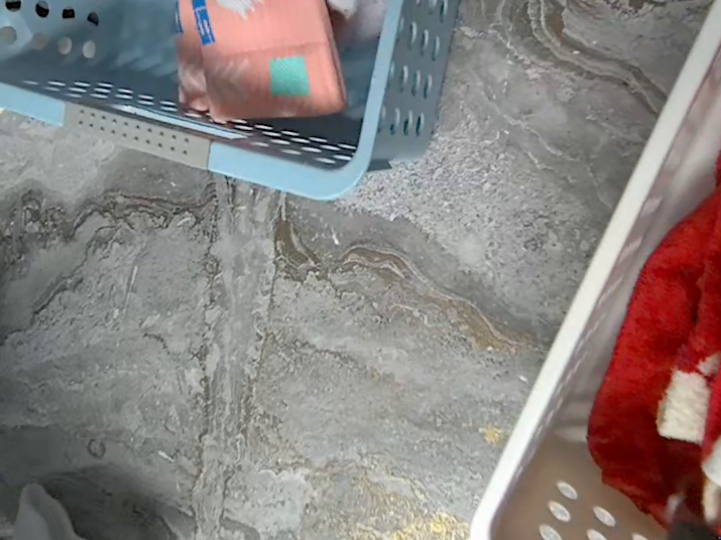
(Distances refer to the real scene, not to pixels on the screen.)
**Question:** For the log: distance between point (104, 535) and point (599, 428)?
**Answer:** 293 mm

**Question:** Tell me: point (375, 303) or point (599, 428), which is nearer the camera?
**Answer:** Point (599, 428)

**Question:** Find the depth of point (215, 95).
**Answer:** 286 mm

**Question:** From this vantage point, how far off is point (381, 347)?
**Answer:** 321 mm

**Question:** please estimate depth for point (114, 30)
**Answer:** 356 mm

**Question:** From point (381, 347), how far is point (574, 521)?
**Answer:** 106 mm

